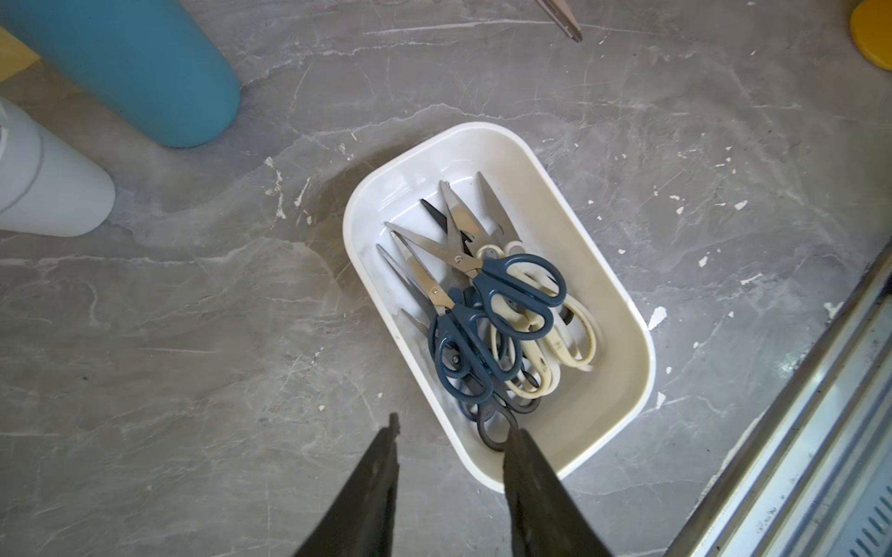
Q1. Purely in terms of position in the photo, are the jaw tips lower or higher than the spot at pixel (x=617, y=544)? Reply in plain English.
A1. In the photo, the jaw tips appear higher than the spot at pixel (x=617, y=544).

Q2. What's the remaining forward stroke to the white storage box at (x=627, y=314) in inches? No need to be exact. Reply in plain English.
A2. The remaining forward travel before the fingers are even with the white storage box at (x=627, y=314) is 5 inches.

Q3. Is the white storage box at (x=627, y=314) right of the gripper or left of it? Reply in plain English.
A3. The white storage box at (x=627, y=314) lies to the gripper's right.

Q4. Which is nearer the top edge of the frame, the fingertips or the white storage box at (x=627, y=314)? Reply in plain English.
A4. The white storage box at (x=627, y=314) is closer to the top edge than the fingertips.

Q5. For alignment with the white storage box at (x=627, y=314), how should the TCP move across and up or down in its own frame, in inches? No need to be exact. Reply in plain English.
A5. The in-plane displacement from the gripper axis to the white storage box at (x=627, y=314) amounts to 5 inches right and 2 inches down.

